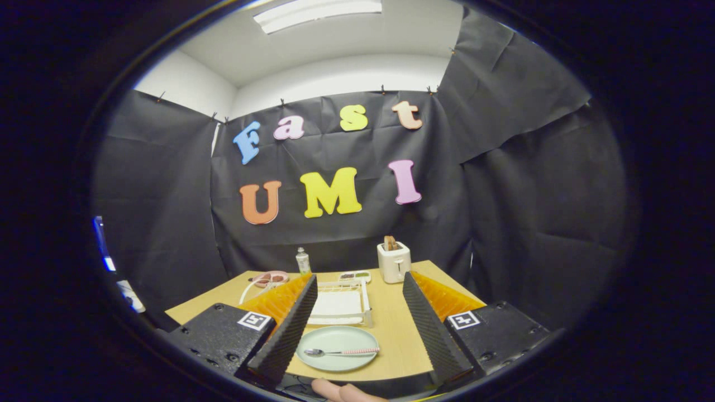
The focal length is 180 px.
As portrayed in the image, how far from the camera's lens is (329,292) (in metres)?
0.640

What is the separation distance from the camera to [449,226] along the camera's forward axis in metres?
1.052

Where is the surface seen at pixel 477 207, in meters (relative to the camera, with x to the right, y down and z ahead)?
(0.691, 0.018, 0.923)

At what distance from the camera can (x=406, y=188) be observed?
3.538 feet

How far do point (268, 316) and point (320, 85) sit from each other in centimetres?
163.9

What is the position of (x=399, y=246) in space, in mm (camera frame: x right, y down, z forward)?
(172, 221, 812)

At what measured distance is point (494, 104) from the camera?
0.544 m

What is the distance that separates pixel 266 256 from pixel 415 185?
1.099m

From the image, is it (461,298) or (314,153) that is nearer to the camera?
(461,298)

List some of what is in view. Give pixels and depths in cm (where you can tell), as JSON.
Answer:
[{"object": "small divided tray", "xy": [355, 275], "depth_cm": 82.7}, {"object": "white wire basket", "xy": [252, 289]}, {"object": "table", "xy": [399, 335], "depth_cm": 32.2}, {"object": "white toaster", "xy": [394, 262], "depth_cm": 70.3}, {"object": "pink dish", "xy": [271, 277], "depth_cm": 80.2}, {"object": "spoon", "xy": [341, 352]}]

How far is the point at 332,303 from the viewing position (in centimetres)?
54.6

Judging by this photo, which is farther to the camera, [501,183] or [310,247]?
[310,247]

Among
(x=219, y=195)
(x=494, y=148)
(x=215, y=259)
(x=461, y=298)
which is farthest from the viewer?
(x=219, y=195)

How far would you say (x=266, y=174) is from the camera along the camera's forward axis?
107.2 centimetres

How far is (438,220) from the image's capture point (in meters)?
1.072

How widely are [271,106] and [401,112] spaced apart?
104.9cm

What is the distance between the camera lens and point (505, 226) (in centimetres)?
66.7

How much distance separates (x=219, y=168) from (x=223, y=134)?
380 mm
